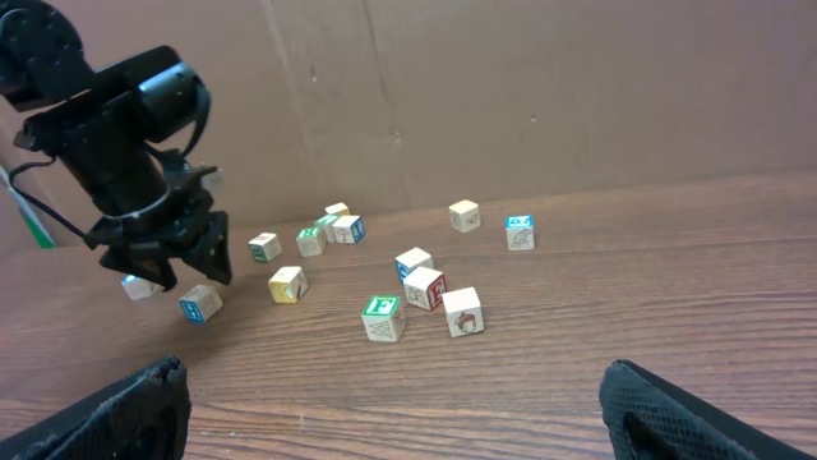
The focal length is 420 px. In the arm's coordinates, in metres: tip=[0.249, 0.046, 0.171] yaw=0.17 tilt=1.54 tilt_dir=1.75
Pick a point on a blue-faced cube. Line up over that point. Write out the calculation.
Blue-faced cube: at (517, 222)
Spot straight below the gripper: below the image
Gap right in the image ≈ 0.098 m
Gap up in the image ≈ 0.363 m
Image right, in the arm's axes = (cos(yaw), sin(yaw)) = (cos(0.17), sin(0.17)) = (0.986, 0.169)
Image up, in the arm's axes = (-sin(yaw), cos(yaw)) = (-0.169, 0.986)
Move = gap right × image right + gap up × image up = 0.098 × (0.986, 0.169) + 0.363 × (-0.169, 0.986) = (0.035, 0.374) m
Target = tip + move = (0.249, 0.046) + (0.035, 0.374) = (0.284, 0.420) m
Length of the move = √(0.035² + 0.374²) = 0.376 m
Lined up to begin with (within 0.02 m)? 0.376 ≥ 0.02, so no
